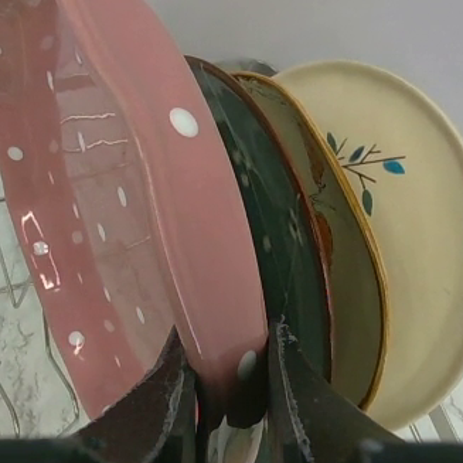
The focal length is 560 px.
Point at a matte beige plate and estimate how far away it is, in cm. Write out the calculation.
Location: (405, 159)
Edges: (361, 64), (450, 389)
Apparent span = sqrt((450 - 361)**2 + (389 - 64)**2) = 337 px
Physical span ~ 16.2 cm
Distance from the camera = focal length * physical span / apparent span = 560 * 16.2 / 337 = 26.9 cm
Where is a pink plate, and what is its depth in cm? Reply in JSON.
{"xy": [125, 204], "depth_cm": 20.3}
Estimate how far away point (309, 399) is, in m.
0.093
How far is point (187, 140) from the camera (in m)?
0.111
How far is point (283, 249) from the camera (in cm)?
19.7
